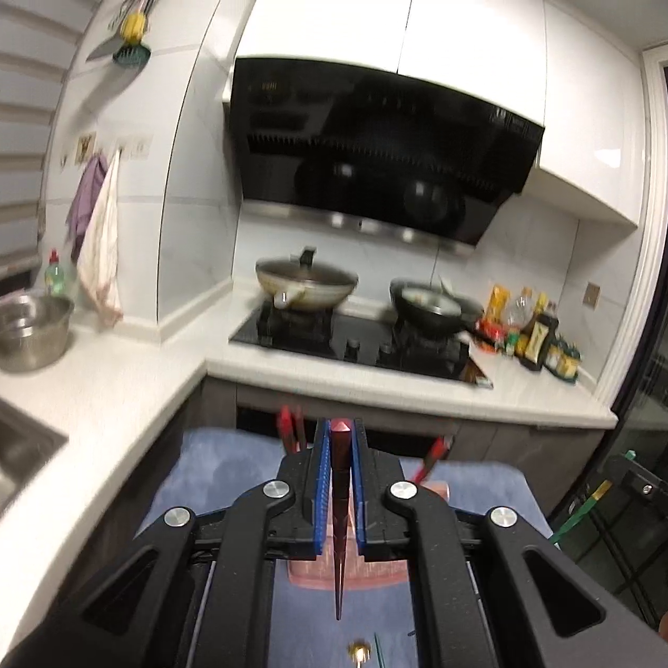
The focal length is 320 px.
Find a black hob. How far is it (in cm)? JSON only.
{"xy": [346, 345], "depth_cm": 90.2}
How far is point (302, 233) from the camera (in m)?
1.192
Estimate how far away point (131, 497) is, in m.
0.429
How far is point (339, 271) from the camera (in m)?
1.003
